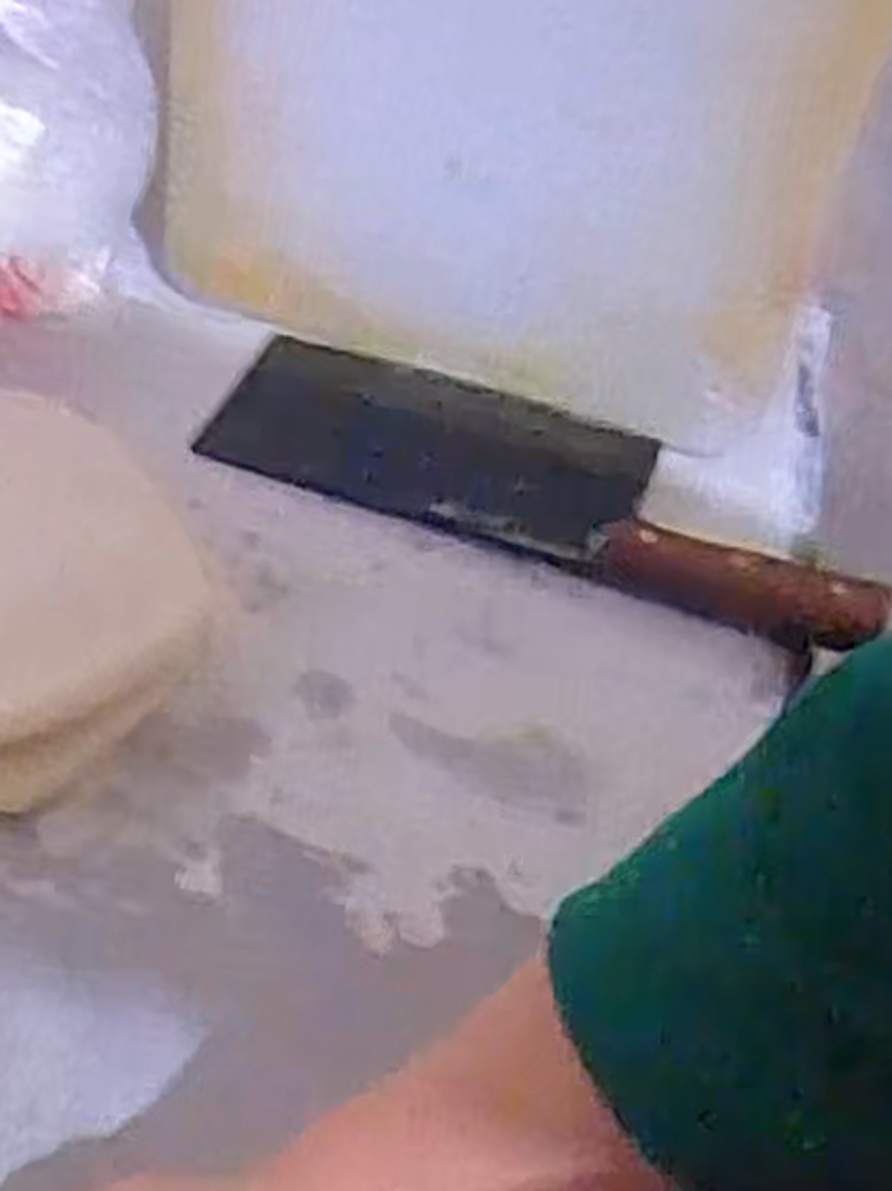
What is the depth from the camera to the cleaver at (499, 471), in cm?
65.8
